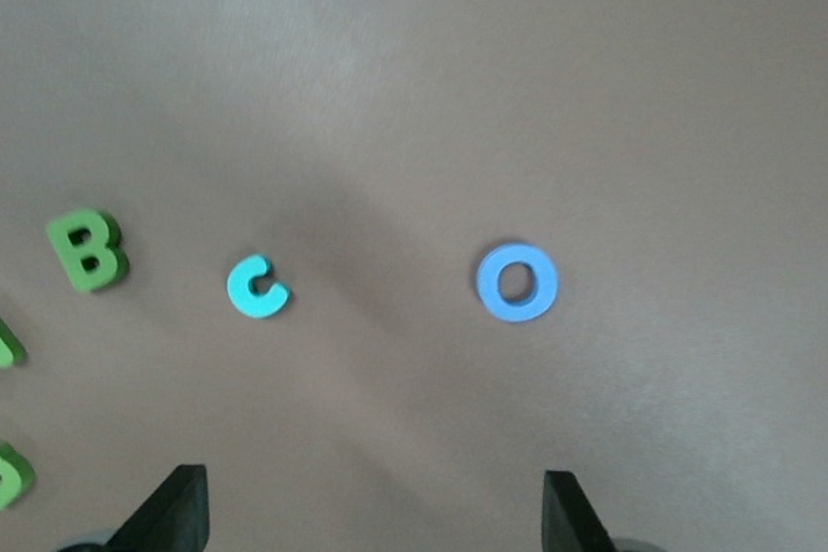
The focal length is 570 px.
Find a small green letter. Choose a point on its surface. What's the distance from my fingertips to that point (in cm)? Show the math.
Where the fingertips would meet: at (376, 497), depth: about 16.4 cm
Small green letter: at (86, 237), depth: about 23.8 cm
Forward = object depth - fingertip depth = 23.8 - 16.4 = 7.4 cm
Right of the fingertips: about -12.7 cm
Down from the fingertips: about -8.1 cm
Distance = sqrt(forward^2 + right^2 + down^2) = sqrt(7.4^2 + (-12.7)^2 + (-8.1)^2) = 16.8 cm
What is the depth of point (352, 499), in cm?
26.0
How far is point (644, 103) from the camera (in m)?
0.232
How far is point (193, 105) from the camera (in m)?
0.231
